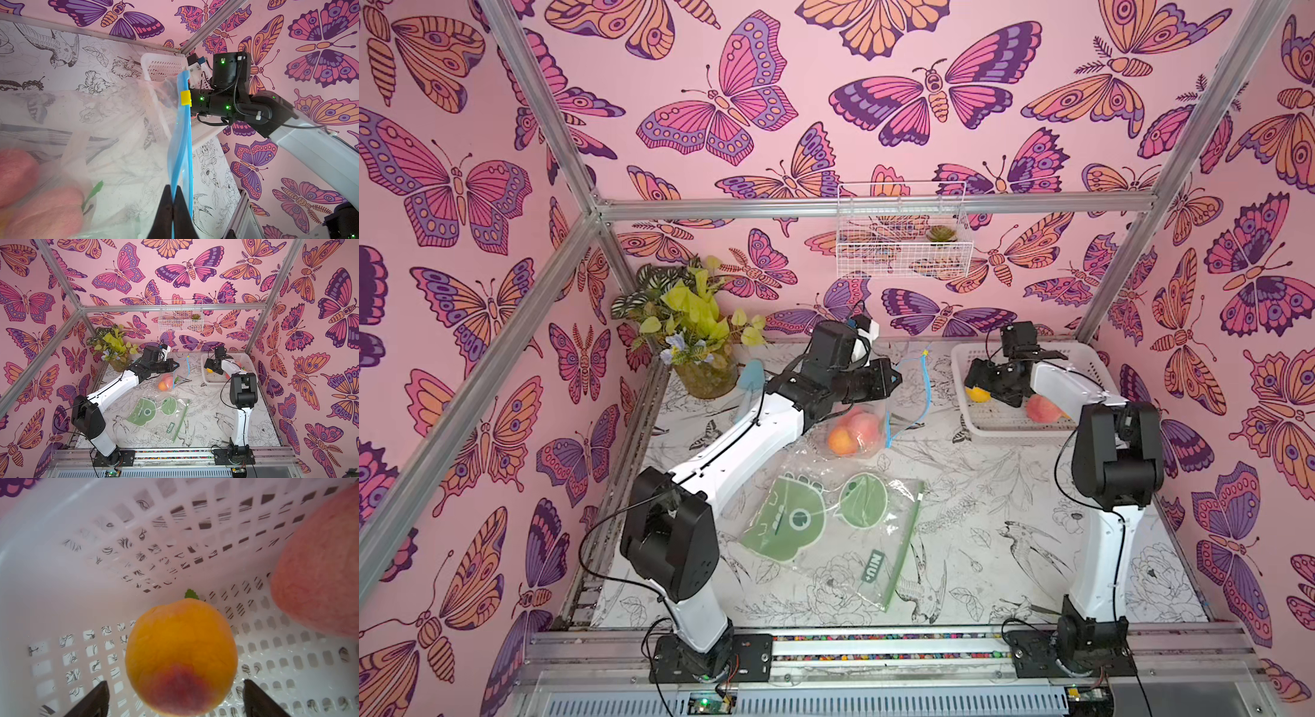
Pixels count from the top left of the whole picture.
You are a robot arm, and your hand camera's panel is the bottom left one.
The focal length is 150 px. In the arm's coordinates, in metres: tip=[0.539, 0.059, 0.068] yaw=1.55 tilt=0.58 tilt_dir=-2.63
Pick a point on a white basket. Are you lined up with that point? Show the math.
White basket: at (35, 578)
Going straight down, the gripper lands at: (176, 690)
Gap right in the picture ≈ -0.063 m
Gap up in the picture ≈ 0.062 m
Picture right, in the arm's axes = (cos(yaw), sin(yaw)) = (cos(1.55), sin(1.55)) = (0.021, 1.000)
Picture up, in the arm's axes = (-sin(yaw), cos(yaw)) = (-1.000, 0.021)
Move = gap right · picture right + gap up · picture up = -0.063 · (0.021, 1.000) + 0.062 · (-1.000, 0.021) = (-0.063, -0.062) m
Target = tip + move = (0.539, 0.059) + (-0.063, -0.062) = (0.476, -0.003) m
Distance to move = √((-0.063)² + (-0.062)²) = 0.088 m
Lined up (within 0.02 m)? 0.088 ≥ 0.02, so no
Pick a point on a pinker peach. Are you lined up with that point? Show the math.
Pinker peach: at (334, 566)
Going straight down, the gripper lands at: (176, 690)
Gap right in the picture ≈ 0.073 m
Gap up in the picture ≈ 0.065 m
Picture right, in the arm's axes = (cos(yaw), sin(yaw)) = (cos(1.55), sin(1.55)) = (0.021, 1.000)
Picture up, in the arm's axes = (-sin(yaw), cos(yaw)) = (-1.000, 0.021)
Move = gap right · picture right + gap up · picture up = 0.073 · (0.021, 1.000) + 0.065 · (-1.000, 0.021) = (-0.063, 0.074) m
Target = tip + move = (0.539, 0.059) + (-0.063, 0.074) = (0.476, 0.133) m
Distance to move = √((-0.063)² + 0.074²) = 0.097 m
Lined up (within 0.02 m)? 0.097 ≥ 0.02, so no
